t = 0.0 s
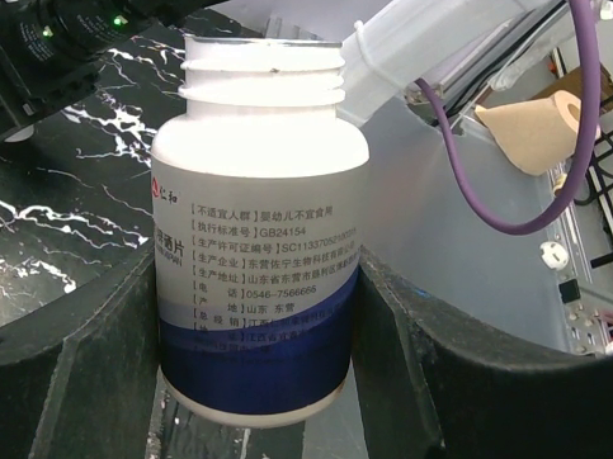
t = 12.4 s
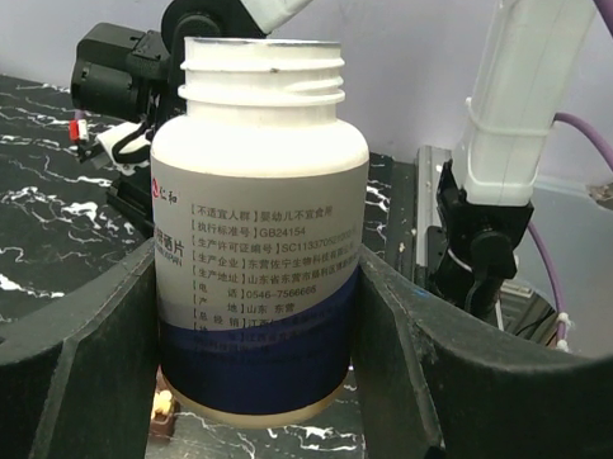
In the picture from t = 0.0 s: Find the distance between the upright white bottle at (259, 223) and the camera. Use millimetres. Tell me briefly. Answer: It's roughly 98 millimetres from the lens.
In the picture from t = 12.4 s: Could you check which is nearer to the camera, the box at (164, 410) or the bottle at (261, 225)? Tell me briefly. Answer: The bottle, I think.
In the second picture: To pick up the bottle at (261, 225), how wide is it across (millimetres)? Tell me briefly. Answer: 46 millimetres, roughly.
